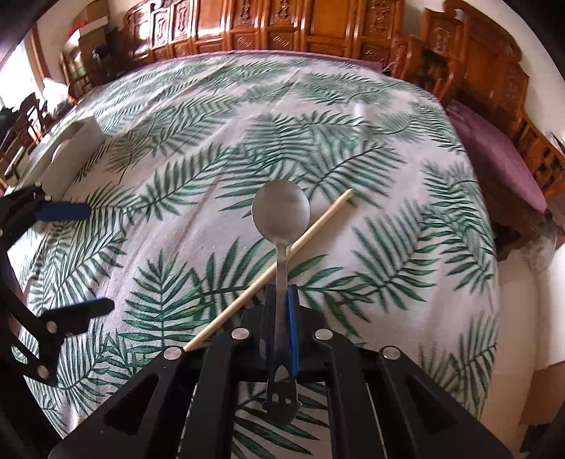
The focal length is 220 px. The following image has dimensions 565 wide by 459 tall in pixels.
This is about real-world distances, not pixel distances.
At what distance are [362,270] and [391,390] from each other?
0.331 ft

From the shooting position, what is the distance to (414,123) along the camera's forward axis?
0.825 ft

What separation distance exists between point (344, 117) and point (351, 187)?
0.130 meters

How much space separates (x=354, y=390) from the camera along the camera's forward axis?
0.050m

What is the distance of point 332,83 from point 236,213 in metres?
0.314

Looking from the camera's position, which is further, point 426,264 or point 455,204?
point 455,204

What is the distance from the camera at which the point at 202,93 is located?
294 millimetres

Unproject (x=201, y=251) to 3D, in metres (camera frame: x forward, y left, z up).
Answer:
(0.153, 0.059, -0.010)

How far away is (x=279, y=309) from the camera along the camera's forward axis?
4.03 inches

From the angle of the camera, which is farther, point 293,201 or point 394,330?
point 293,201

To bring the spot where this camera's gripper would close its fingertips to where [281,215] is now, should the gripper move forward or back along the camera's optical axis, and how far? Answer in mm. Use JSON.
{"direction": "forward", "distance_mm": 24}

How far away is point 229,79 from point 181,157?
0.790 ft

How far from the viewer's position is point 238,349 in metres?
0.072

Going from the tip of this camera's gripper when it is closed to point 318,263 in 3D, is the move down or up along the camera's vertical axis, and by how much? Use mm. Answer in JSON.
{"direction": "up", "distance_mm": 19}

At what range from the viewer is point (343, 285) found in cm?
13.9

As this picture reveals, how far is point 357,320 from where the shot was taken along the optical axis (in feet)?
0.420

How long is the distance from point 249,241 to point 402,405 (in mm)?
137

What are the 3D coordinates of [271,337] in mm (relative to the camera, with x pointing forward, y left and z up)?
(79, 4, -39)

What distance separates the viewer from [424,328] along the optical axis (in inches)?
4.77

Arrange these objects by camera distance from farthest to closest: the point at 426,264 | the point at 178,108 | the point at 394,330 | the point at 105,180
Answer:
the point at 178,108 > the point at 105,180 > the point at 426,264 > the point at 394,330

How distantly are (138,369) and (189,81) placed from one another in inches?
19.41

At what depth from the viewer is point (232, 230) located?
0.161m

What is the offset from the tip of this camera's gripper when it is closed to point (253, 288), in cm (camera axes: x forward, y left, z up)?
(0.8, 1.9, 0.4)

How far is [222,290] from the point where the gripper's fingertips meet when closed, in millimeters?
41

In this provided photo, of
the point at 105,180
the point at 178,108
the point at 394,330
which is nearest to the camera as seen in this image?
the point at 394,330

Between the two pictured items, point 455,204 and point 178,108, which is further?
point 178,108

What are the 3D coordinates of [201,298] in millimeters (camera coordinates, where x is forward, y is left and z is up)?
(136, 54, -40)
